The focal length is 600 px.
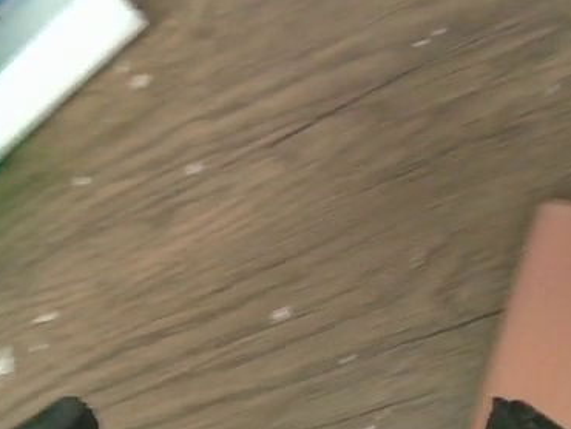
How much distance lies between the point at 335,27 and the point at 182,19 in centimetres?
9.1

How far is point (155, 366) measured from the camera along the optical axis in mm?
282

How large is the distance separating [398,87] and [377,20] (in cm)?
3.4

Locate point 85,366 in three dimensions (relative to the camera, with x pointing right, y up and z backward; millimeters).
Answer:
(-101, -77, -302)

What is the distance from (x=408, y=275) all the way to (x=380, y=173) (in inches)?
1.73

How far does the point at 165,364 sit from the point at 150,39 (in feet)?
0.567

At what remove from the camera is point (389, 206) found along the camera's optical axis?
24.5 cm

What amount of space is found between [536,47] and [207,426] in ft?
0.678

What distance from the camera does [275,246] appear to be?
0.265 m

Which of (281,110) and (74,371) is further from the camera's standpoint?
(74,371)

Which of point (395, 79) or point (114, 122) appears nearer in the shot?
point (395, 79)

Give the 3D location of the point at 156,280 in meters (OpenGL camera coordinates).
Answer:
(-0.063, -0.032, -0.292)

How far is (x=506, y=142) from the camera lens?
22.8 cm

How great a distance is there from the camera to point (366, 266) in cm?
24.4

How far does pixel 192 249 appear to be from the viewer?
0.286 metres

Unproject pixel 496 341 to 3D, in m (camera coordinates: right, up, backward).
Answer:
(0.076, -0.046, -0.216)

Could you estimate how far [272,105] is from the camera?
0.923 feet

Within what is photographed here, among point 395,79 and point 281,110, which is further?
point 281,110

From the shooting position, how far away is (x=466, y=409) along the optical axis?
216 millimetres

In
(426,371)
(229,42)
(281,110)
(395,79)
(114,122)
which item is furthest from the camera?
(114,122)

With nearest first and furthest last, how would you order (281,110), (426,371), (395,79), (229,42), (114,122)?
(426,371), (395,79), (281,110), (229,42), (114,122)

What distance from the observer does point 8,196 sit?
0.355 meters

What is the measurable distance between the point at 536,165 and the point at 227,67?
153 millimetres
